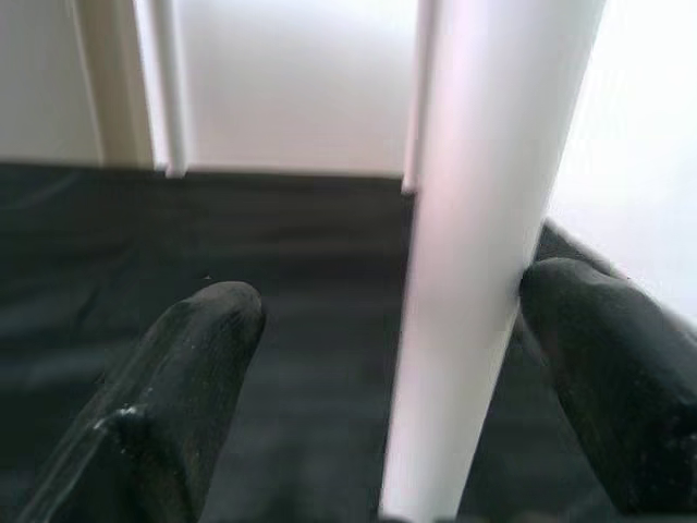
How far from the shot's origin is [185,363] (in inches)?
2.52

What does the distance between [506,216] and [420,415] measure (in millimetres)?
57

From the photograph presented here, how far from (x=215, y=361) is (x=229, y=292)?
2.2cm

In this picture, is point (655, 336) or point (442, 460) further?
point (442, 460)

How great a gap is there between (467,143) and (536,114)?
0.045ft

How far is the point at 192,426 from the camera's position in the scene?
0.064m

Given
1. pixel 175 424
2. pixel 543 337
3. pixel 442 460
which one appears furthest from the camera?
pixel 442 460

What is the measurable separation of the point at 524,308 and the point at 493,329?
13 millimetres

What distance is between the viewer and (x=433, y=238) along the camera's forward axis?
9.8 centimetres

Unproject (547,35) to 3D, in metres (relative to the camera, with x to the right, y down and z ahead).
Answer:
(0.035, -0.039, 0.077)

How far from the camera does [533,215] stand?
3.74 inches

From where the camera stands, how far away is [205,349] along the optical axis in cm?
6.9

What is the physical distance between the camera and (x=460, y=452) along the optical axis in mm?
119

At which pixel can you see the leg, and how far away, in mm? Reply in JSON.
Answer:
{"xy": [480, 272], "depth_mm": 96}

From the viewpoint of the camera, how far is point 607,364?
67 mm

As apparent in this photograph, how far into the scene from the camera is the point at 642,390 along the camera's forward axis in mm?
60

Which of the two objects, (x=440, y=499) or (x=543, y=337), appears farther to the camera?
(x=440, y=499)

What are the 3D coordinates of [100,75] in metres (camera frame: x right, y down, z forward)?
(-0.457, -0.332, 0.807)
